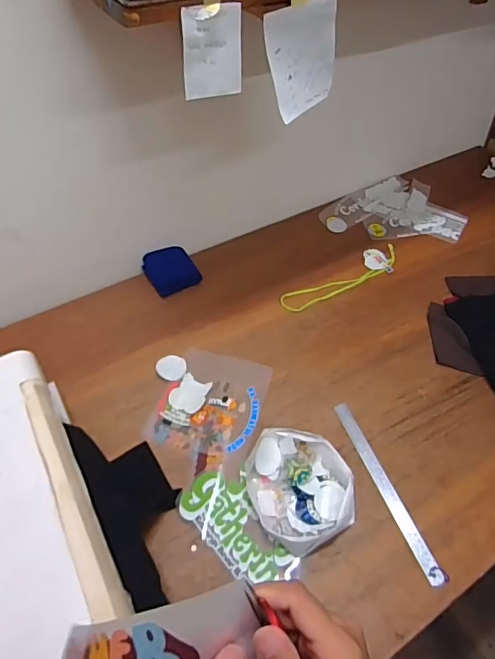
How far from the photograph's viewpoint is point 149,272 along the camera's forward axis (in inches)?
45.65

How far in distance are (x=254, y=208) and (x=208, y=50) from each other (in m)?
0.682

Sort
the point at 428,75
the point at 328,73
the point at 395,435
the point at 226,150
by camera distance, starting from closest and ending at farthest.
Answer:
the point at 328,73, the point at 395,435, the point at 226,150, the point at 428,75

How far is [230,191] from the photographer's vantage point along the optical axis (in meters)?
1.190

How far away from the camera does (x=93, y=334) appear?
3.556 ft

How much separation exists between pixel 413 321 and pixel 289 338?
290mm

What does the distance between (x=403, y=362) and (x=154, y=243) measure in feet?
2.147

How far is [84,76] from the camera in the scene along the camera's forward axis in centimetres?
90.6

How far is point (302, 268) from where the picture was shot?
117.6 centimetres

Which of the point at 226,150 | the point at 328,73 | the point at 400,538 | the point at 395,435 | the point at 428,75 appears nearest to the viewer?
the point at 328,73

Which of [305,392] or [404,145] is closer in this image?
[305,392]

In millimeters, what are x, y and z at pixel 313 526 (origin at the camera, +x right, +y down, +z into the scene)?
(111, 320, 789)

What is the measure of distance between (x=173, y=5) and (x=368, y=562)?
82.2cm

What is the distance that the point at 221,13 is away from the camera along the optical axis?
542 millimetres

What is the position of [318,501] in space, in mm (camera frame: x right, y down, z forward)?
(122, 287, 809)

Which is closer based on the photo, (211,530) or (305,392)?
(211,530)

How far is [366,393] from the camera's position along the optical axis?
95.1 centimetres

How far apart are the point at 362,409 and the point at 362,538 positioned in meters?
0.238

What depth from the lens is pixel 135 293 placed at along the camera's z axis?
116.3cm

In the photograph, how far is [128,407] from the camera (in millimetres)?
956

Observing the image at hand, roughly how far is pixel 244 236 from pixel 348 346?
44.1 centimetres

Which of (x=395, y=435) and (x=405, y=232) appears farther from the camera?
(x=405, y=232)

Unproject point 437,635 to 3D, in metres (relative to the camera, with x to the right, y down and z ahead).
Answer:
(0.547, 0.870, 1.370)
